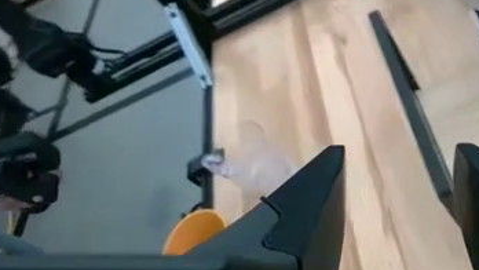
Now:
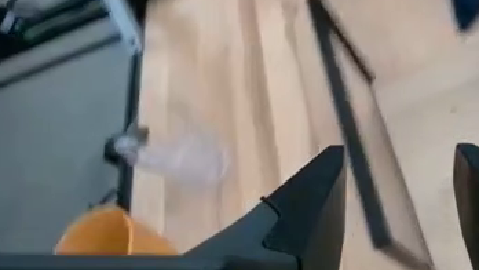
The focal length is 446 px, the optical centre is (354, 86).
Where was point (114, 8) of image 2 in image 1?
[188, 49]
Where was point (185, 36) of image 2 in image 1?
[249, 69]
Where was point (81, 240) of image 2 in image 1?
[185, 235]
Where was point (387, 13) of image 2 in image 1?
[424, 36]
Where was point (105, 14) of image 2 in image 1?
[179, 55]
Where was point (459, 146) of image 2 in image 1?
on the gripper
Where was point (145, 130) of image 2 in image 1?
[221, 151]
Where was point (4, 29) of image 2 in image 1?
[97, 73]
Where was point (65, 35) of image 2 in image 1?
[145, 75]
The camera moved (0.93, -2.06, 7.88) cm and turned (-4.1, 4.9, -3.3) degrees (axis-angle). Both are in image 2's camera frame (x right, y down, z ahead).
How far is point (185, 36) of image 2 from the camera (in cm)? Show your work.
In image 1: (249, 69)
Lens distortion: small
Corrected for the turn = (249, 69) rotated by (4.1, -4.9, 3.3) degrees = (209, 29)
Disparity in x = 209 - 185 = 24 px
Pixels from centre = 209 - 354 = -145 px
Depth = (focal length × move right - pixels from centre × move ahead) / disparity = (446 × 0.93 - (-145) × 7.88) / 24 = (414.78 - (-1142.6)) / 24 = 1557.38 / 24 = 64.9 cm
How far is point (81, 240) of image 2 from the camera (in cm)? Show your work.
In image 1: (185, 235)
Lens distortion: small
Corrected for the turn = (185, 235) rotated by (4.1, -4.9, 3.3) degrees = (136, 194)
Disparity in x = 136 - 81 = 55 px
Pixels from centre = 136 - 354 = -218 px
Depth = (focal length × move right - pixels from centre × move ahead) / disparity = (446 × 0.93 - (-218) × 7.88) / 55 = (414.78 - (-1717.84)) / 55 = 2132.62 / 55 = 38.8 cm
